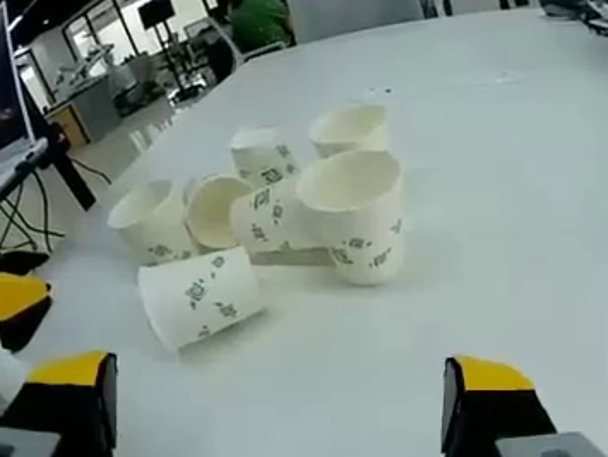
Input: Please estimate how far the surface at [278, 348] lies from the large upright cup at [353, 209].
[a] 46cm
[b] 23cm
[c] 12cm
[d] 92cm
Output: c
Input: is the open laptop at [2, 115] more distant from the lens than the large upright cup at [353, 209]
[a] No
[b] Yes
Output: b
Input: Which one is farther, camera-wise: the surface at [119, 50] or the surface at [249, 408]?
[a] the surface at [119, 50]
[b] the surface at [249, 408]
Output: a
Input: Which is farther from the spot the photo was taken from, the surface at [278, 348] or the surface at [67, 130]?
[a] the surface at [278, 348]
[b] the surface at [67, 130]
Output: b
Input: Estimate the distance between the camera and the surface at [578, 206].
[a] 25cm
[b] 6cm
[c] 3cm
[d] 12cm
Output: a
